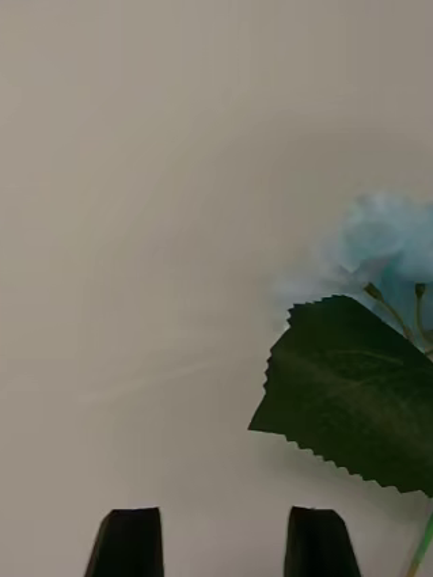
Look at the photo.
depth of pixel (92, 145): 24.3 centimetres
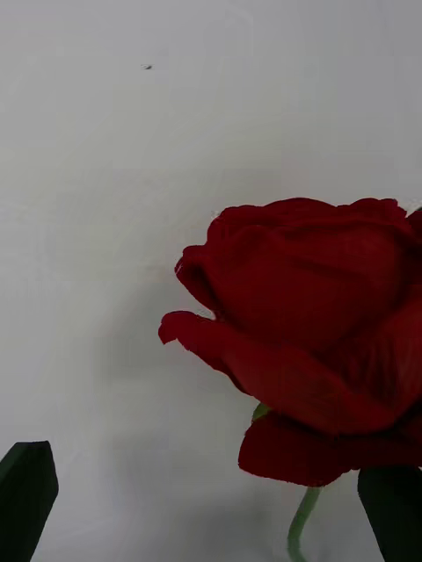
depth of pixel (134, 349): 14.1 centimetres
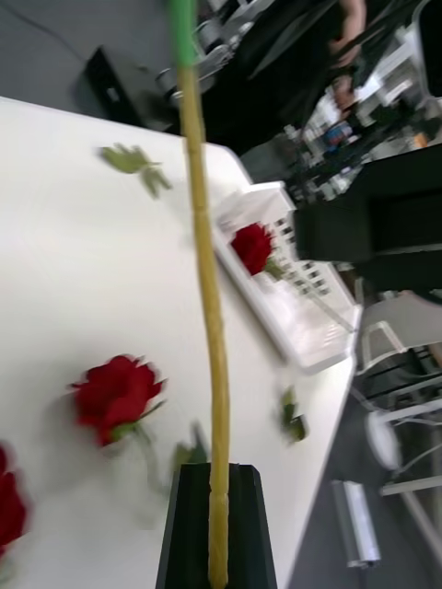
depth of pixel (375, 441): 277.5 centimetres
